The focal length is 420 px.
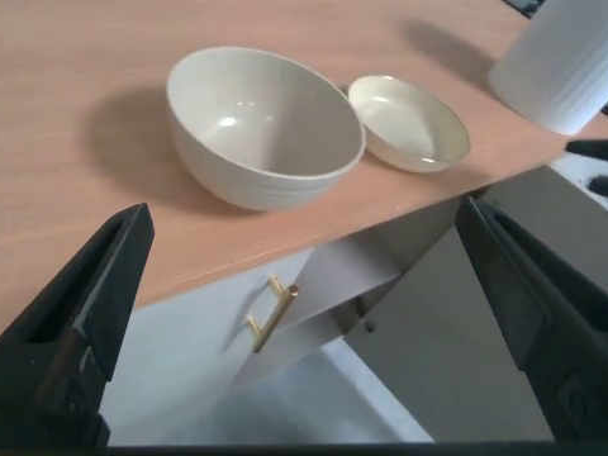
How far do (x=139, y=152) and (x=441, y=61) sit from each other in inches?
18.94

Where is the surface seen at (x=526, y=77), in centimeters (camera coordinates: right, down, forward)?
(29.0, -19.6, 55.5)

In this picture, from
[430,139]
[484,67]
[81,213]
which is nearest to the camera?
[81,213]

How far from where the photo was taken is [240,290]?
378 millimetres

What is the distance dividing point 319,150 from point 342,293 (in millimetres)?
461

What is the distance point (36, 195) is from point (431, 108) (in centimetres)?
41.0

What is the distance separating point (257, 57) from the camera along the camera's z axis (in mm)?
320

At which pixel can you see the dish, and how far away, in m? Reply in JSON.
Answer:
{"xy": [411, 119], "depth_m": 0.476}

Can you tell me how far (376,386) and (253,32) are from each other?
91.4 cm

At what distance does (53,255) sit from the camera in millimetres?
229

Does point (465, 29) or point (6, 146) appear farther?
point (465, 29)

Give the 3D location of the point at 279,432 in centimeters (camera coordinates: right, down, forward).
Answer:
(-5.6, 46.1, 91.4)

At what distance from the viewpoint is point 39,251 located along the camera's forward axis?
0.744 ft

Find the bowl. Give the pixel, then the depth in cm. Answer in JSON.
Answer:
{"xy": [265, 128], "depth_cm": 33.9}

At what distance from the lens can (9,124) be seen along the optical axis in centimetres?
27.1

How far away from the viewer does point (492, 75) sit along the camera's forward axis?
60.8cm

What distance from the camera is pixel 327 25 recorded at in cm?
54.5

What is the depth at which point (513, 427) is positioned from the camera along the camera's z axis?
77.9 cm

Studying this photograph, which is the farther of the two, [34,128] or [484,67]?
[484,67]
